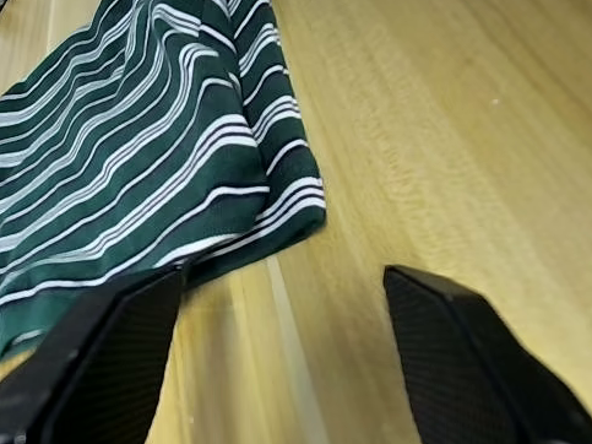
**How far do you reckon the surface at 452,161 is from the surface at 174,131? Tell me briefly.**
The distance is about 0.112 m.

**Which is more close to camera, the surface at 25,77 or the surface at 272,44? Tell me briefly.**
Pretty sure it's the surface at 272,44.

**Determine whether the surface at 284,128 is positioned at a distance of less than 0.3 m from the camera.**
yes

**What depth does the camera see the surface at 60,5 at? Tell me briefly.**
About 0.346 m from the camera.

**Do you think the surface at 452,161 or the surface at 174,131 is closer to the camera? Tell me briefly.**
The surface at 452,161, by the look of it.

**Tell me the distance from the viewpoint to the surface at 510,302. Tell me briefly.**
About 0.099 m.

